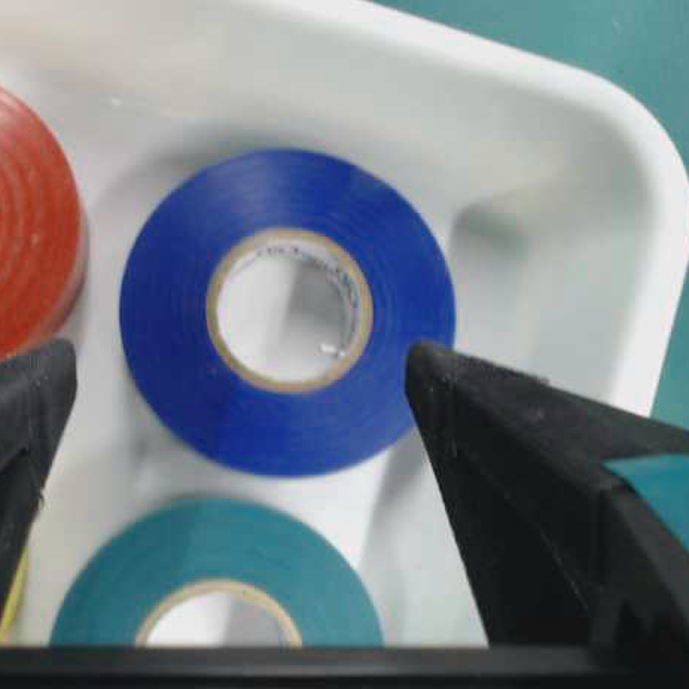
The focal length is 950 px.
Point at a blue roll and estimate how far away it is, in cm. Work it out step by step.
Position in the image: (164, 325)
Endpoints: (209, 459), (356, 165)
Size in pixels = sqrt((356 - 209)^2 + (459 - 165)^2) = 329 px
True size ≈ 7.5 cm
Distance from the camera = focal length * true size / size in pixels = 950 * 7.5 / 329 = 21.7 cm
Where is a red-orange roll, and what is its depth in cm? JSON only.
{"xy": [24, 259], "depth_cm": 20.3}
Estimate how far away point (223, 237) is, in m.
0.214
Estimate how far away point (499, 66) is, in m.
0.197
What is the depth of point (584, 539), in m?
0.099
